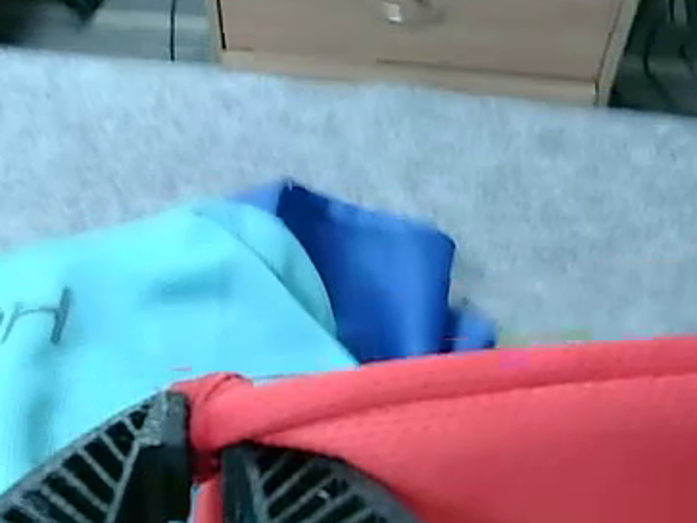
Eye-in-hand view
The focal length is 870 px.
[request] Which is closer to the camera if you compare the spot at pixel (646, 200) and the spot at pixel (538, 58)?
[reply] the spot at pixel (646, 200)
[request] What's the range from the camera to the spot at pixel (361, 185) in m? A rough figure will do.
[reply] 0.38 meters
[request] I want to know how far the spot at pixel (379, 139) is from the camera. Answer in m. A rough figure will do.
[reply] 0.39 meters
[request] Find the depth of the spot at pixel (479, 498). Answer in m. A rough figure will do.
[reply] 0.12 meters
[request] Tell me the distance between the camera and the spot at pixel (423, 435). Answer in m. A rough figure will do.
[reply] 0.12 meters
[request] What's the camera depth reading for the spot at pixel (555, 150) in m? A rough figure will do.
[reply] 0.38 meters
